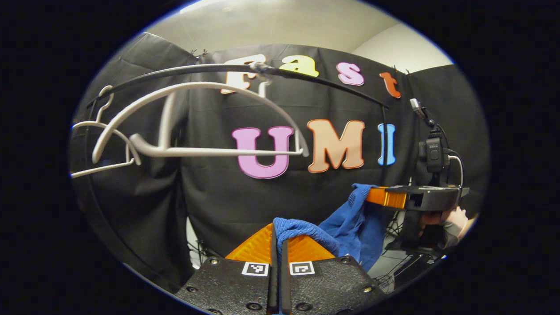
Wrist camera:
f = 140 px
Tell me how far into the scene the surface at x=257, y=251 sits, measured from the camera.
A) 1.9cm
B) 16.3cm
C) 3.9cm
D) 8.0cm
D)
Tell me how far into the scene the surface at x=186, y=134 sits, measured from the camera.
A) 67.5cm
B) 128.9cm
A)
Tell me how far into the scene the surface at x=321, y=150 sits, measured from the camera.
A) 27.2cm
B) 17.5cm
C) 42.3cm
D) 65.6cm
D)
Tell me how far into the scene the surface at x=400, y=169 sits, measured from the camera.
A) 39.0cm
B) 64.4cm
B)
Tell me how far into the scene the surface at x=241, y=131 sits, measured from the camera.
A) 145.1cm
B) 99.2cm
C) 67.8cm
C)
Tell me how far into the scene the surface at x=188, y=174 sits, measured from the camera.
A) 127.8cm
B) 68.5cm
B)
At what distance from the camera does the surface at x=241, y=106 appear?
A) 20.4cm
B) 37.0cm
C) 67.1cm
C)
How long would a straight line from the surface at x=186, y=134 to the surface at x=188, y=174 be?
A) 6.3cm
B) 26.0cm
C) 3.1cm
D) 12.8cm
B)
